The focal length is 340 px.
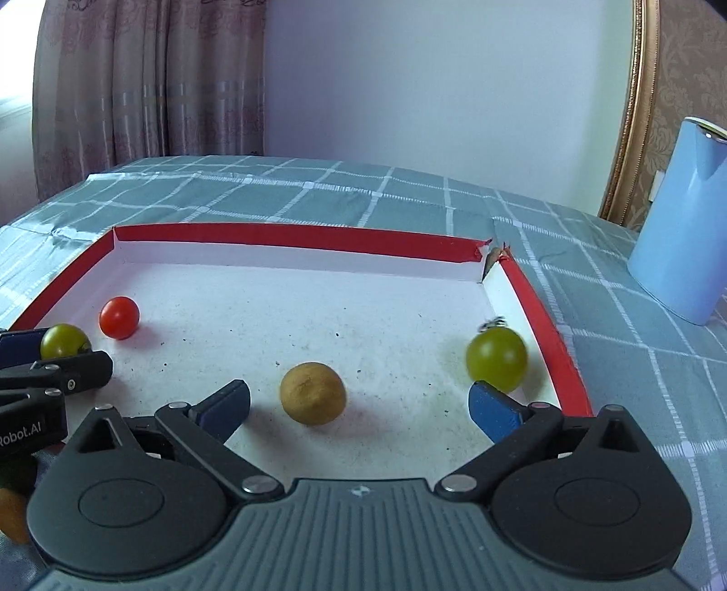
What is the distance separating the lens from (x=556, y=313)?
0.243 m

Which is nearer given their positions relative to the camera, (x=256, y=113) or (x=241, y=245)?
(x=241, y=245)

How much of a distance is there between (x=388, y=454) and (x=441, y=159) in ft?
3.360

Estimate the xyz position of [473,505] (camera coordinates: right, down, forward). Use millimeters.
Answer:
(20, 36, 50)

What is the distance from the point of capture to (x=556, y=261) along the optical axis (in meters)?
0.323

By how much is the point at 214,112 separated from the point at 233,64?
0.204 meters

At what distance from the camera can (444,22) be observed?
2.410 ft

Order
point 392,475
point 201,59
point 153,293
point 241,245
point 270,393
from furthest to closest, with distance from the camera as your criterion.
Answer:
point 201,59, point 241,245, point 153,293, point 270,393, point 392,475

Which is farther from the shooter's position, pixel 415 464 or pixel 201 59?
pixel 201 59

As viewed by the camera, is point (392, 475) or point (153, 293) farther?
point (153, 293)

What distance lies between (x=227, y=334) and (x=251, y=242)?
0.085 metres

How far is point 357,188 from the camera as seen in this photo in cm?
43.4

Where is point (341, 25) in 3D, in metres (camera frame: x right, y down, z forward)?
(-0.067, -0.940, 0.860)

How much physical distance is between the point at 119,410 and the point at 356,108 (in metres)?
1.139

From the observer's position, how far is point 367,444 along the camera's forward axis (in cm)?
14.5

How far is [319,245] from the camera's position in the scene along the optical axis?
0.249 meters

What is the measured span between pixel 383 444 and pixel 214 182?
0.434m

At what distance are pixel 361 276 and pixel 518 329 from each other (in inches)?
4.66

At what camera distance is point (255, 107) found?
1.138 meters

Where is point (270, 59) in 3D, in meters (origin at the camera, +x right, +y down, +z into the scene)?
(-0.346, -0.938, 1.023)

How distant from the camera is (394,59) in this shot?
0.869 m

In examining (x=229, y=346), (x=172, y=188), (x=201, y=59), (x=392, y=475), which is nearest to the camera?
(x=392, y=475)

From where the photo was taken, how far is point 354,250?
0.821 ft
